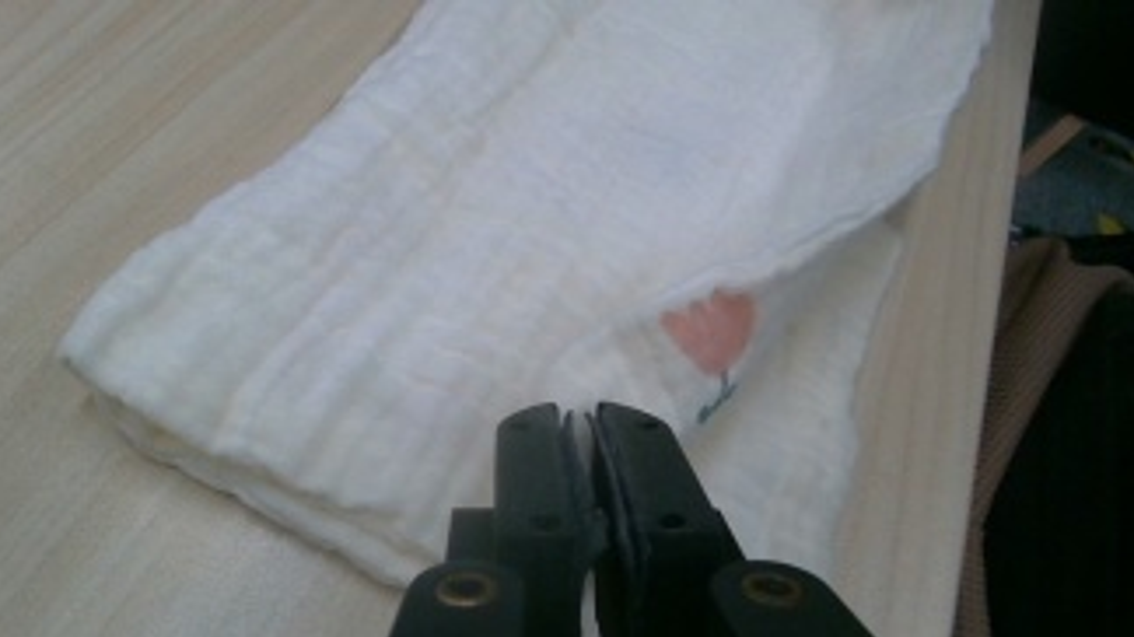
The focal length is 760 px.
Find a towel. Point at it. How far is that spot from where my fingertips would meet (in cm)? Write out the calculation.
Where the fingertips would meet: at (569, 470), depth ≈ 11.4 cm
Towel: at (568, 225), depth ≈ 17.4 cm
Ahead = object depth - fingertip depth = 17.4 - 11.4 = 6.0 cm
Right of the fingertips ≈ 0.5 cm
Down from the fingertips ≈ -5.2 cm
Straight-line distance = sqrt(ahead^2 + right^2 + down^2) = sqrt(6.0^2 + 0.5^2 + (-5.2)^2) = 8.0 cm
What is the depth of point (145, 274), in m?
0.143
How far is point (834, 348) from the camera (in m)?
0.175
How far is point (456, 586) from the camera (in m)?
0.071
